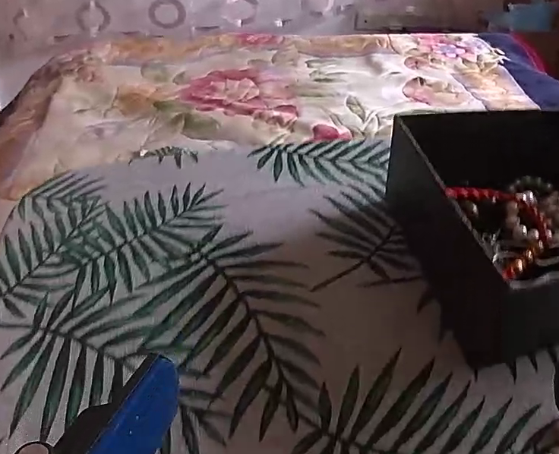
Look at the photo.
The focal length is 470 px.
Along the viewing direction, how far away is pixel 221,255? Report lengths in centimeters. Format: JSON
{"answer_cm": 25.0}
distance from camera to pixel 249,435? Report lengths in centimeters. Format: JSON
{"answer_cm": 17.4}
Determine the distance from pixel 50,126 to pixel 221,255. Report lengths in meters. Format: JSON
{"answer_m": 0.804}
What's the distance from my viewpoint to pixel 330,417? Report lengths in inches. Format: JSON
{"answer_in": 7.0}
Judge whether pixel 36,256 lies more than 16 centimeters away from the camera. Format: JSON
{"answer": true}
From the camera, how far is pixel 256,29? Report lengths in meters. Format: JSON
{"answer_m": 1.953}
